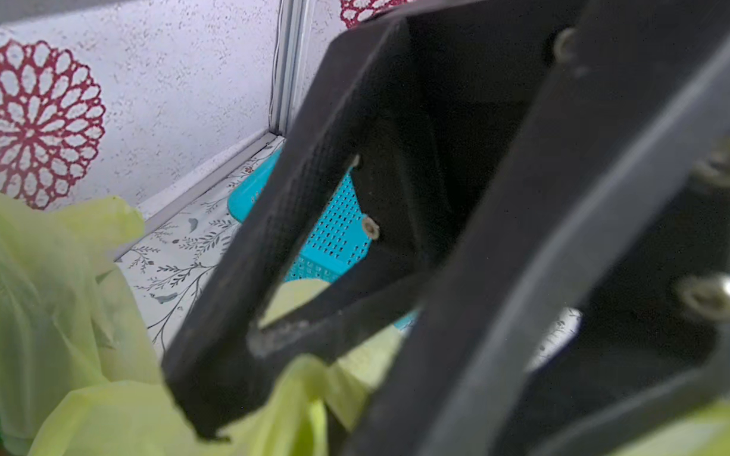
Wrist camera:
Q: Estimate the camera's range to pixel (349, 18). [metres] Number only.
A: 0.641
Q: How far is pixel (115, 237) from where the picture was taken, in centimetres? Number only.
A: 26.4
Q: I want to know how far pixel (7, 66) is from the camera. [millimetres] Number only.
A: 291
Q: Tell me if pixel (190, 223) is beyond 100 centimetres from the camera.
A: no
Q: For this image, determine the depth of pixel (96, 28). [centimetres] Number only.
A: 34.8
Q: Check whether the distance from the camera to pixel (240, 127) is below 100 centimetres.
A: yes
